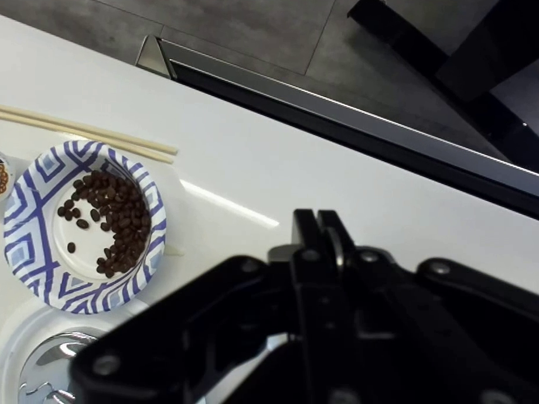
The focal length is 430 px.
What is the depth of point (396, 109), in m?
1.15
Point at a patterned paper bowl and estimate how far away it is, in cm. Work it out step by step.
Pixel: (56, 273)
Opposite edges: (43, 300), (125, 157)
Span in pixels = √((125 - 43)² + (300 - 157)²) = 165 px
Physical span ≈ 14.4 cm
Distance = focal length × physical span / span in pixels = 430 × 14.4 / 165 = 37.5 cm
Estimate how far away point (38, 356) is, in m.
0.41
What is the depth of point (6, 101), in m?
0.43
